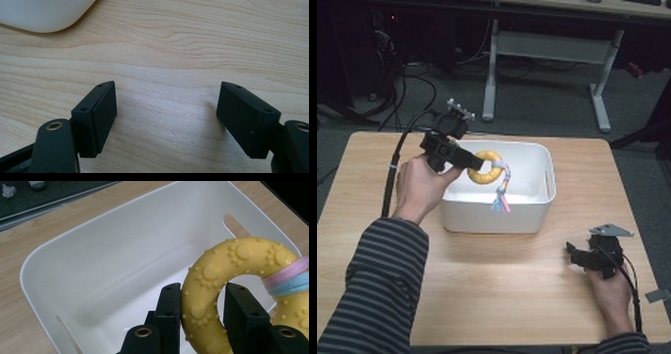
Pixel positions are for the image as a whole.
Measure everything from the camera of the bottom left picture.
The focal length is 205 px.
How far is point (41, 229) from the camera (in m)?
0.355
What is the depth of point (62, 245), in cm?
20.2
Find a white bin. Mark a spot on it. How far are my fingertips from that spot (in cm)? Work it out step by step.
Where the fingertips would meet: at (201, 299), depth ≈ 11.2 cm
White bin: at (100, 246), depth ≈ 24.2 cm
Forward = object depth − fingertip depth = 24.2 − 11.2 = 13.0 cm
Right of the fingertips ≈ -10.8 cm
Down from the fingertips ≈ -5.6 cm
Total distance = √(forward² + right² + down²) = √(13.0² + (-10.8)² + (-5.6)²) = 17.8 cm
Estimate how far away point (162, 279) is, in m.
0.348
